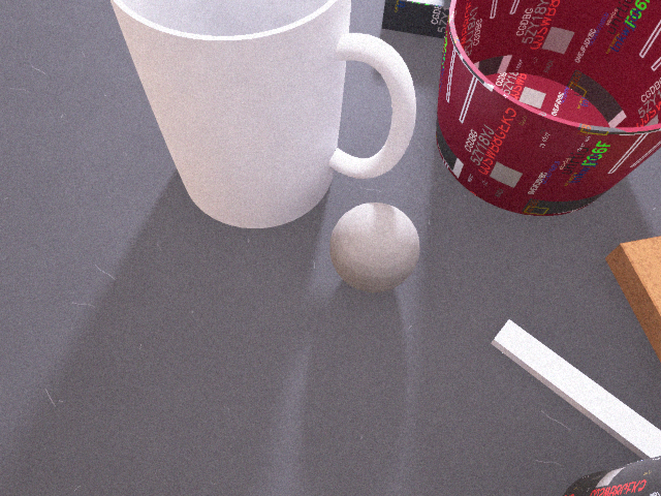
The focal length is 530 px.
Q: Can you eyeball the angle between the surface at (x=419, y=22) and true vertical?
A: roughly 0°
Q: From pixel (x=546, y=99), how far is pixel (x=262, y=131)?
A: roughly 20.1 cm
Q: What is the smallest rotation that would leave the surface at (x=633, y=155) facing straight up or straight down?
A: roughly 84°
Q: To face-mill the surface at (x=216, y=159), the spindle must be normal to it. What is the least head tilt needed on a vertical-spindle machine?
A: roughly 88°
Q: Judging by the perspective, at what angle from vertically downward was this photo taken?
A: roughly 30°
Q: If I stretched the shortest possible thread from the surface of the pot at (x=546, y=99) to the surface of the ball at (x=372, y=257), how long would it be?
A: roughly 5.0 cm
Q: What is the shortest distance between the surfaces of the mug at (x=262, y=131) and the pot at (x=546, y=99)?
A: roughly 3.4 cm
